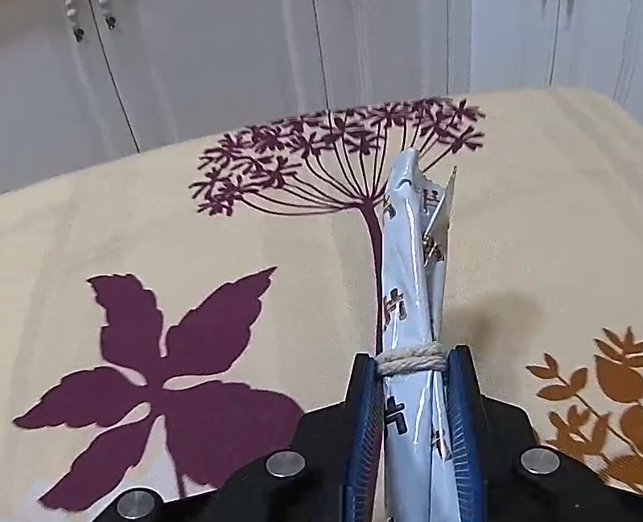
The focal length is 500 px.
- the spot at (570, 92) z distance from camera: 11.0 inches
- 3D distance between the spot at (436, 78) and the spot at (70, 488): 44.2 inches
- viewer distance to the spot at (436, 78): 42.7 inches
